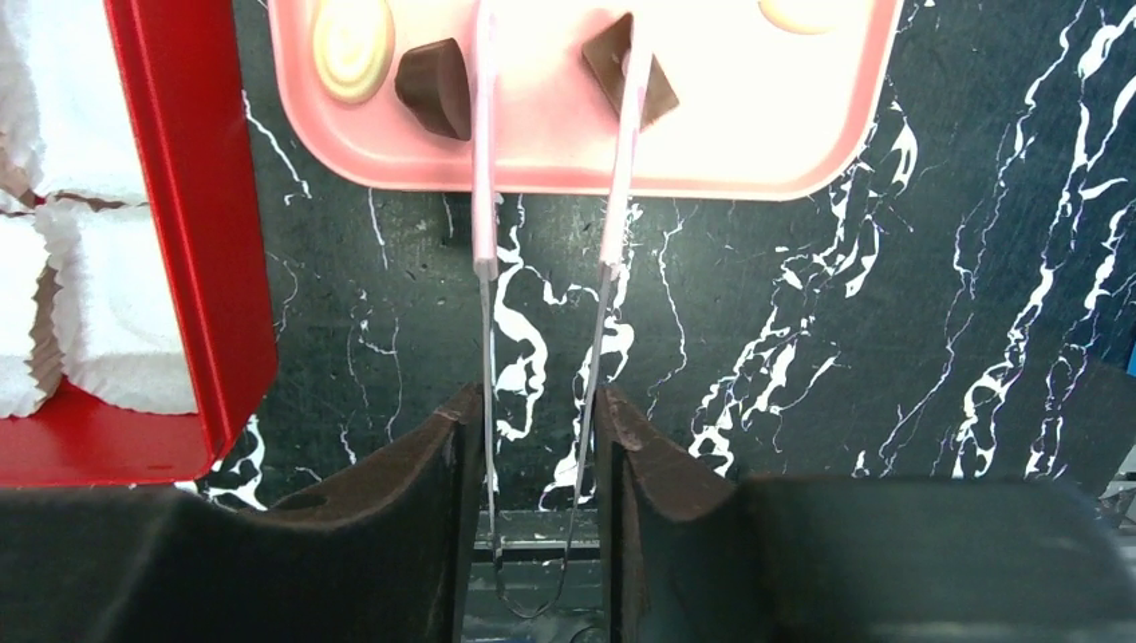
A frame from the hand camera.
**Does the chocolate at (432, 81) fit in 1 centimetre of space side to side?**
nope

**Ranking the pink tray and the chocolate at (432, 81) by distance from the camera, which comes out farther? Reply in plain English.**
That would be the pink tray.

